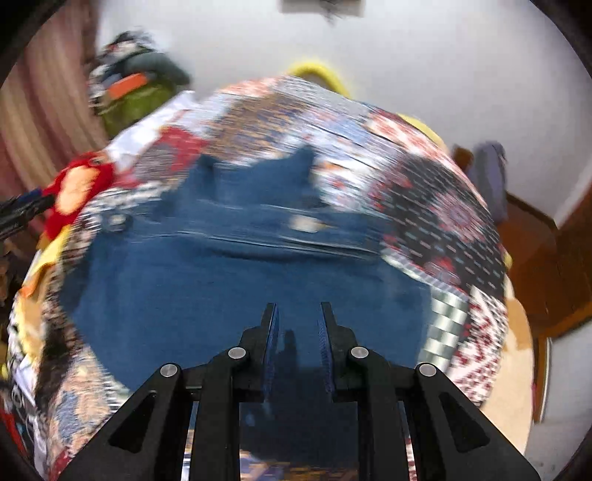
**Question:** Identify the one closer to the camera: the spot at (201, 66) or the jeans located at (229, 266).
**Answer:** the jeans located at (229, 266)

**Question:** Determine whether the spot at (395, 122) or the spot at (360, 356) is closer to the camera.
**Answer:** the spot at (360, 356)

**Question:** The spot at (294, 143) or the spot at (468, 301), which one's closer?
**Answer:** the spot at (468, 301)

**Question:** Now find how far the jeans located at (229, 266) is from the spot at (360, 356).
**Answer:** roughly 153 millimetres

